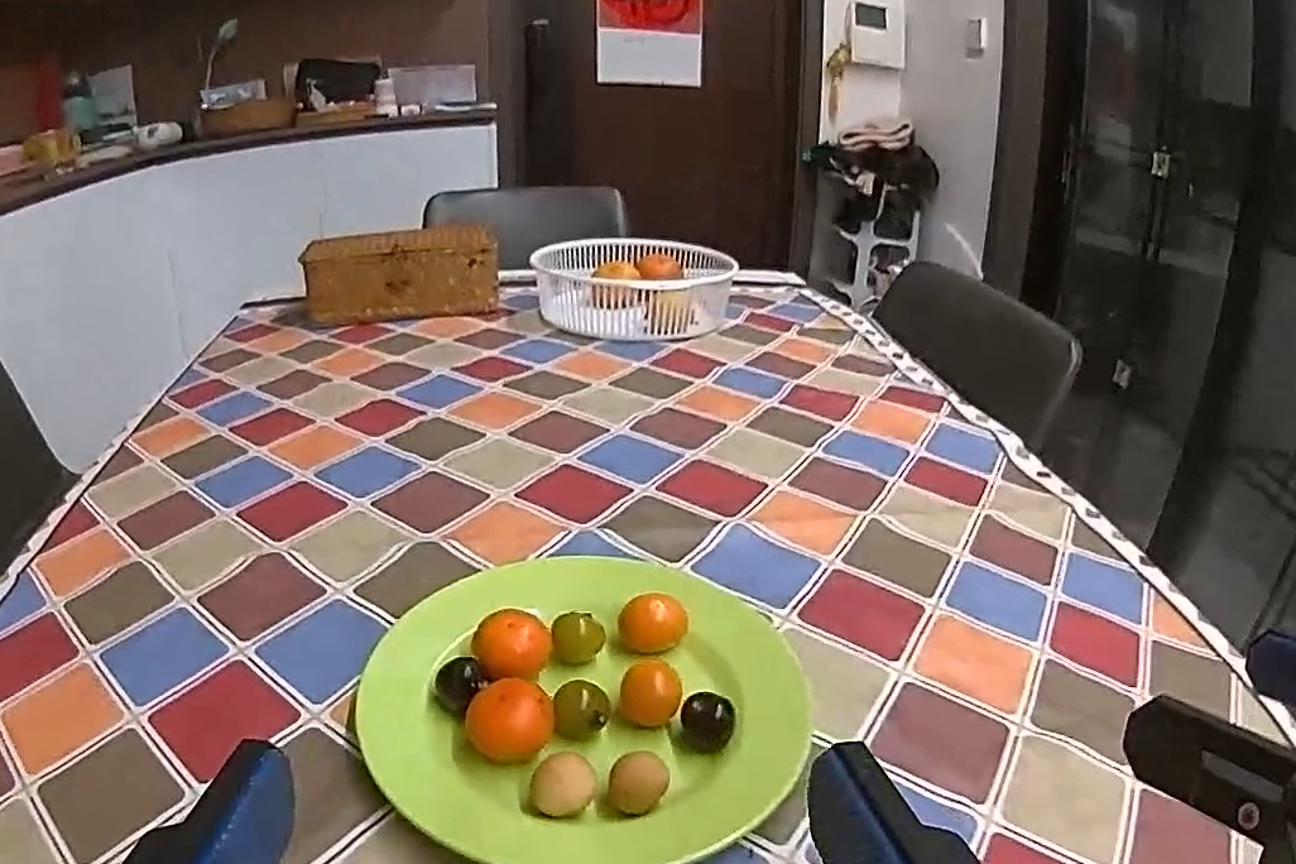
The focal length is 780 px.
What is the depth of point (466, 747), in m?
0.36
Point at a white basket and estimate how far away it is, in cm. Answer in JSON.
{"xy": [612, 310], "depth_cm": 84.6}
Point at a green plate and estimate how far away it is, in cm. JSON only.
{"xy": [465, 800], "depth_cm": 32.0}
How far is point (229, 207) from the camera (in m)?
1.76
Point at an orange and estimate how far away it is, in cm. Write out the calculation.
Position in the image: (507, 725)
Edge pixels: (478, 751), (540, 689)
Size in pixels = √((540 - 478)² + (751 - 689)²) = 88 px
Real size ≈ 3.9 cm
Distance from the camera = focal length · real size / size in pixels = 780 · 3.9 / 88 = 34.6 cm
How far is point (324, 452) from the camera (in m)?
0.64
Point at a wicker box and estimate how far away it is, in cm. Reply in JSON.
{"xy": [430, 269], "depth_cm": 93.4}
